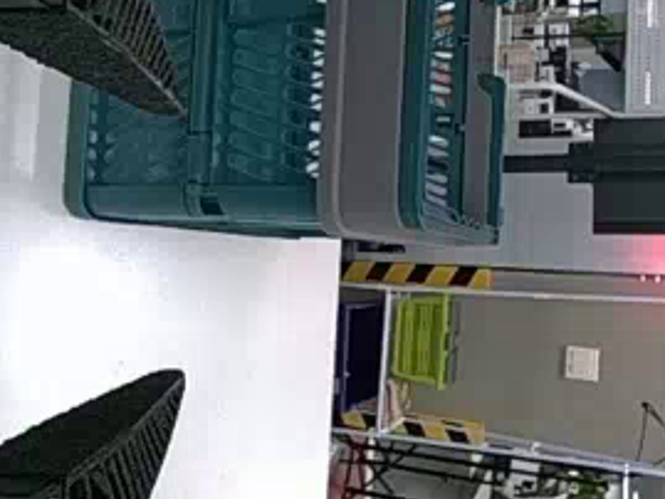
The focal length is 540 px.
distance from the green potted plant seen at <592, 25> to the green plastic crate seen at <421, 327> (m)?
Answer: Around 6.153 m.
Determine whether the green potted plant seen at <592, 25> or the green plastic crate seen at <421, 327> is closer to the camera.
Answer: Should be the green plastic crate.
